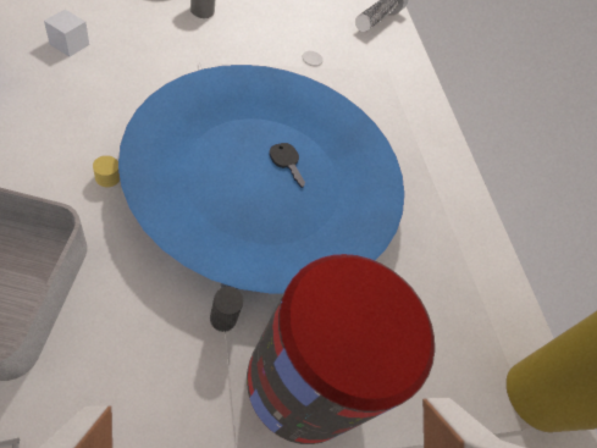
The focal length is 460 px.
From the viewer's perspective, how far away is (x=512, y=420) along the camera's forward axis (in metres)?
0.325

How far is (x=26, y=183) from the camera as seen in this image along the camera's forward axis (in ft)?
1.087

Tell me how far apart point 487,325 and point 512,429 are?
7.2 centimetres

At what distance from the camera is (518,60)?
2167mm

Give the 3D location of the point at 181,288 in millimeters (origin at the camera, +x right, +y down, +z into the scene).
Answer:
(-82, 45, 318)

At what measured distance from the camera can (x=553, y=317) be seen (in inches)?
56.73

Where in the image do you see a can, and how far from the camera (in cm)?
(340, 349), 20.4 cm

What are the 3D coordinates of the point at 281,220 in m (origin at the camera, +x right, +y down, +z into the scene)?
(-0.014, -0.003, 0.362)

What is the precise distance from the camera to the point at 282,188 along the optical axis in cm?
37.9

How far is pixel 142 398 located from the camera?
27.5cm

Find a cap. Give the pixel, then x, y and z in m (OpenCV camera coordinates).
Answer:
(226,309), at (-0.045, 0.052, 0.283)

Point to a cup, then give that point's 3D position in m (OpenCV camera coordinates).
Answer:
(591,371), at (0.156, 0.079, 0.263)

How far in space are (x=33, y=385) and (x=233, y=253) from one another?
14.8 centimetres

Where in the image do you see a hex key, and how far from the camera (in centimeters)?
(6,443), 24.4 centimeters

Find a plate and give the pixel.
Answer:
(235, 184)

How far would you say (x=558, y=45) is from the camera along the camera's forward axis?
7.600 feet

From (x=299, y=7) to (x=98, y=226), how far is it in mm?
355

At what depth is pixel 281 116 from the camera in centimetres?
41.9

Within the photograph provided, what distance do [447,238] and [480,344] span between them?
0.089 metres
